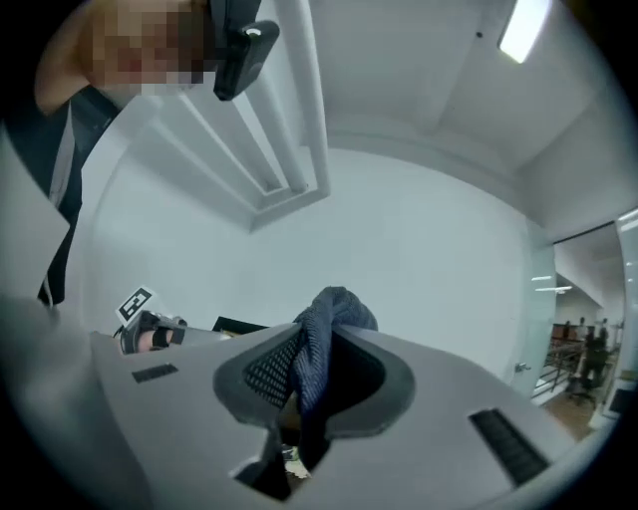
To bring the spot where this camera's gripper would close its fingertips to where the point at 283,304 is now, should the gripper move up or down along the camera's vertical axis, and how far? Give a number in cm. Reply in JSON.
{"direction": "down", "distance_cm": 27.7}

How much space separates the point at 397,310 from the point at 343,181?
3.197 feet

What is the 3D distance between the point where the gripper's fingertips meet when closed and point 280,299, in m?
0.895

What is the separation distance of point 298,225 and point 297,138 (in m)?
0.899

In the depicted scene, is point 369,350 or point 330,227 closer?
point 369,350

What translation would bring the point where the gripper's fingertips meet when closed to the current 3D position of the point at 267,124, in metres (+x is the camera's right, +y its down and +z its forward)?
(-0.238, -0.675, 0.473)

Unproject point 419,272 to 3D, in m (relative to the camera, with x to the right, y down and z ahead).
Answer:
(0.634, 0.126, 0.845)

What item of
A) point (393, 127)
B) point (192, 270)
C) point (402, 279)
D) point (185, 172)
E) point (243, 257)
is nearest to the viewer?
point (185, 172)

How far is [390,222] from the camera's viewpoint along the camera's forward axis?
95.2 cm

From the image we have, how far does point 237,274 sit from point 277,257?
342 mm

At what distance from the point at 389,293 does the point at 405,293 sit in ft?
0.337

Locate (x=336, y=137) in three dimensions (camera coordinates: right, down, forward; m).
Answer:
(0.188, -1.196, 1.350)

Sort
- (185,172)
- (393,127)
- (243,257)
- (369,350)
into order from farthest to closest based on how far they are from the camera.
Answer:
(393,127) → (243,257) → (185,172) → (369,350)

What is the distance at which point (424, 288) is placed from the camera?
0.817 meters

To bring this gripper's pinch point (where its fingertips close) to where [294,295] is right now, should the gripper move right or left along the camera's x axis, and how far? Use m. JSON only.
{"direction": "left", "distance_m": 0.143}

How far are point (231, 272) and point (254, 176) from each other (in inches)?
29.08

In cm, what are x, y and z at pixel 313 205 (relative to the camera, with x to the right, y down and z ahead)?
(-3.6, -34.2, 107.3)

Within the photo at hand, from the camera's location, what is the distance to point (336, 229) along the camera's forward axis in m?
0.995

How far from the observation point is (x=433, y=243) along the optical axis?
872mm

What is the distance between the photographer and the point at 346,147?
124.3 cm

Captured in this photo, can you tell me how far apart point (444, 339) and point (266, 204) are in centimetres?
159.6

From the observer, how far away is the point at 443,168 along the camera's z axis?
1.081 m

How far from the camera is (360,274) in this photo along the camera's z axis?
0.898 m

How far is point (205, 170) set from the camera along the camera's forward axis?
64.9 cm

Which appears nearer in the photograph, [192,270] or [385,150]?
[192,270]

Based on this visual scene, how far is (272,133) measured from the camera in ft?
2.104

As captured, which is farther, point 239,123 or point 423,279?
point 423,279
